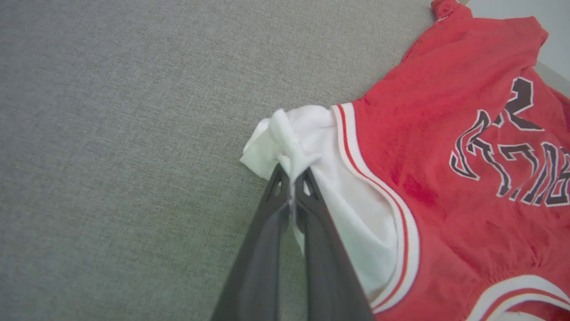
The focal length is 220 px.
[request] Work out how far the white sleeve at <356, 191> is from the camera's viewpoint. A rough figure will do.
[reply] 5 in
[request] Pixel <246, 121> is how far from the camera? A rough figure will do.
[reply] 6 in
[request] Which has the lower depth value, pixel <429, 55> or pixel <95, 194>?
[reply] pixel <95, 194>
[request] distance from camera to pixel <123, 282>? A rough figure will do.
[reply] 4 in
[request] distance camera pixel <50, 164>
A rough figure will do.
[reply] 4 in
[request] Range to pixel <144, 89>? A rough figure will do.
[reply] 5 in
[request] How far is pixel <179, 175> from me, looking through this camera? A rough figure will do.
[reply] 5 in
